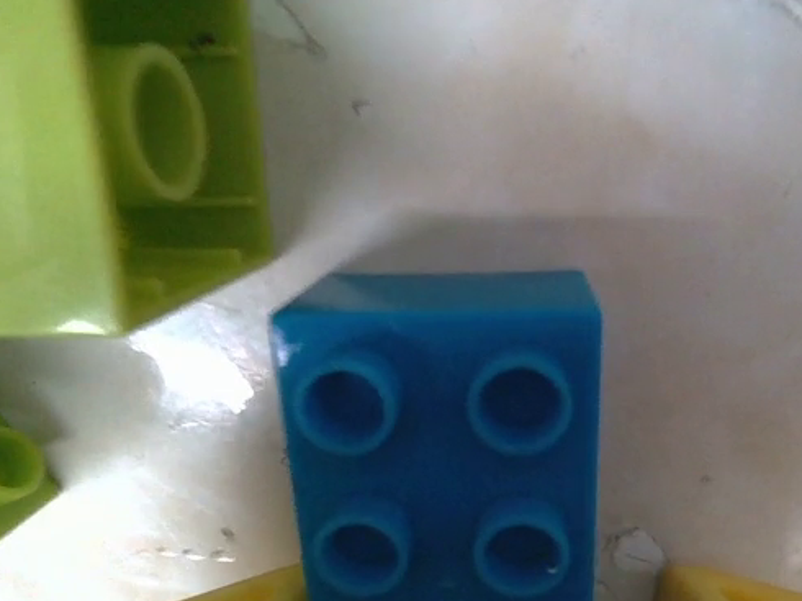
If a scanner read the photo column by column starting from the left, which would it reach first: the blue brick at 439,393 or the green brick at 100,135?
The green brick
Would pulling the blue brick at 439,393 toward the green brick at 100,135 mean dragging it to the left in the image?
Yes
